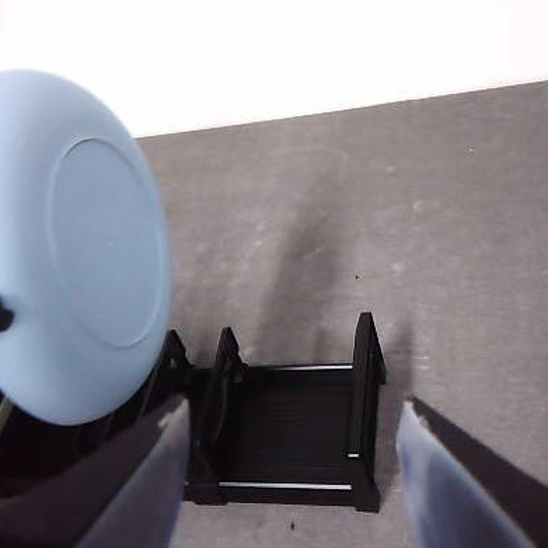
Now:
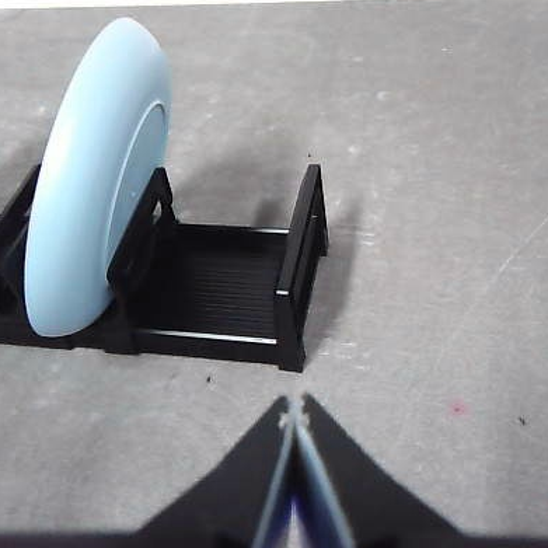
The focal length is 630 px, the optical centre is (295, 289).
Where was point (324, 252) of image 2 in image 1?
[383, 381]
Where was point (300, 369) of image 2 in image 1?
[377, 509]
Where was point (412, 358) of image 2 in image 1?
hidden
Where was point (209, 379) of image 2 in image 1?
[293, 525]
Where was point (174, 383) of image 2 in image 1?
[261, 532]
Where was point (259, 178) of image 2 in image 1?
[313, 306]
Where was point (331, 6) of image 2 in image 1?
[357, 113]
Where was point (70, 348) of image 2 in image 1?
hidden
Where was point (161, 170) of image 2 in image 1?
[227, 329]
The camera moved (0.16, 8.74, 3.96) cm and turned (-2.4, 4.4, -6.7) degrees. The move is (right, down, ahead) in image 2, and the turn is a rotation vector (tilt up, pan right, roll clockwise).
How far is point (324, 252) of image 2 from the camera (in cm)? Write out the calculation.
In image 1: (383, 381)
Lens distortion: small
With the camera's turn undone = (383, 381) rotated by (2.4, -4.4, 6.7) degrees = (324, 360)
Parallax in y = 360 - 252 = 108 px
Pixels from centre = 360 - 289 = 71 px
Depth = (focal length * move down - pixels from centre * move ahead) / parallax = (630 * 8.74 - 71 * 3.96) / 108 = (5506.2 - 281.16) / 108 = 5225.04 / 108 = 48.4 cm
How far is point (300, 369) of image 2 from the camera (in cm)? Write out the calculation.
In image 1: (377, 509)
Lens distortion: small
With the camera's turn undone = (377, 509) rotated by (2.4, -4.4, 6.7) degrees = (303, 484)
Parallax in y = 484 - 369 = 115 px
Pixels from centre = 484 - 289 = 195 px
Depth = (focal length * move down - pixels from centre * move ahead) / parallax = (630 * 8.74 - 195 * 3.96) / 115 = (5506.2 - 772.2) / 115 = 4734 / 115 = 41.2 cm
